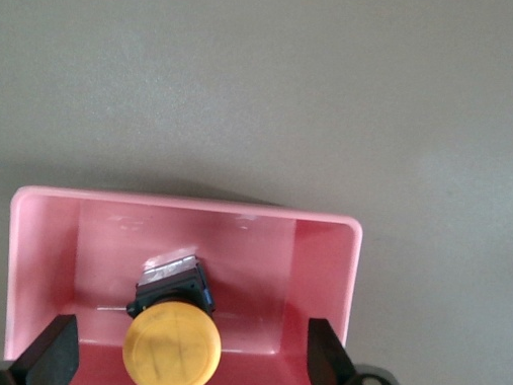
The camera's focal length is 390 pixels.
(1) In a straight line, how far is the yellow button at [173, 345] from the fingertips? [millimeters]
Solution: 15
